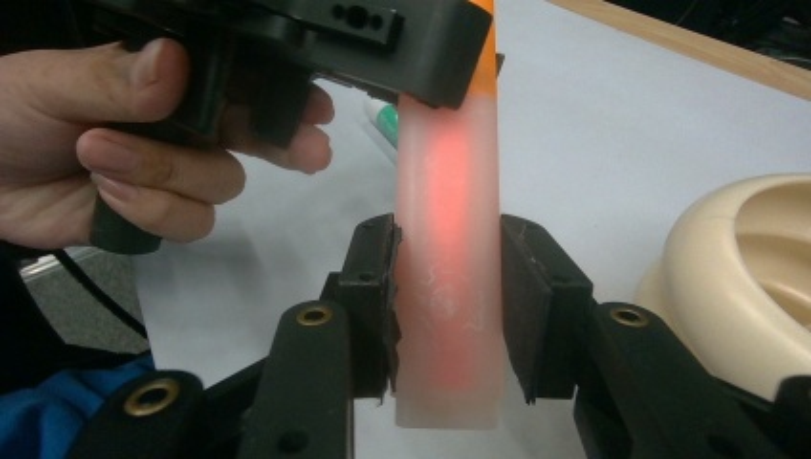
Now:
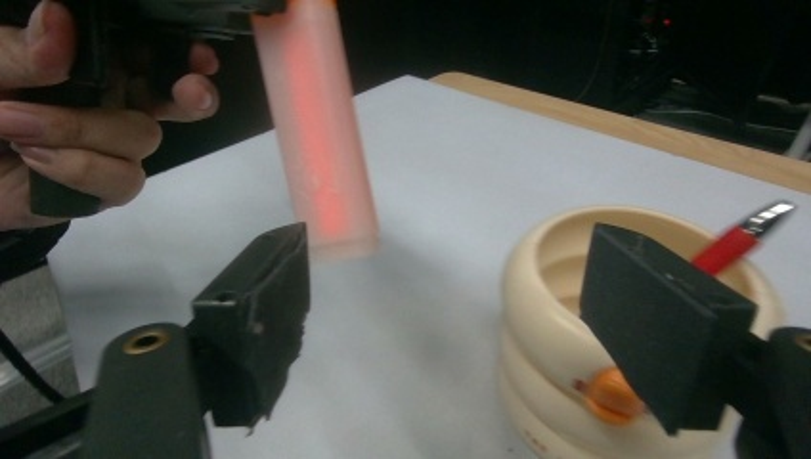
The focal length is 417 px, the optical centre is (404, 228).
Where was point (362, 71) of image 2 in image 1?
out of view
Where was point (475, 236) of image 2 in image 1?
[574, 183]
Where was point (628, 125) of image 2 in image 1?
[764, 67]
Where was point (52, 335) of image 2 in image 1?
hidden
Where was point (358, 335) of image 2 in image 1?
hidden
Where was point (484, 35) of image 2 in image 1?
out of view
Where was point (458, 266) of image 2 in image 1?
[554, 217]
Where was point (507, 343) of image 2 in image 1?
hidden
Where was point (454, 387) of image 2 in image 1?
hidden
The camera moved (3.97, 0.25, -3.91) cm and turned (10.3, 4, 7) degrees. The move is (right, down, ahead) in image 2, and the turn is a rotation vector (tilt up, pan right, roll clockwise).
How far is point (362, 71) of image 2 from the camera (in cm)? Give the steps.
Same point in image 1: out of view, so can't triangulate
Estimated depth ≈ 87.0 cm
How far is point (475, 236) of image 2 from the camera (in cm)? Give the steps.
Same point in image 1: (574, 183)
Lens distortion: small
Corrected for the turn = (574, 183) rotated by (-10.3, -4, -7) degrees = (538, 240)
Parallax in x = 538 - 475 = 63 px
Pixels from centre = 538 - 404 = 134 px
Depth = (focal length * move right - pixels from centre * move ahead) / parallax = (417 * 3.97 - 134 * (-3.91)) / 63 = (1655.49 - (-523.94)) / 63 = 2179.43 / 63 = 34.6 cm
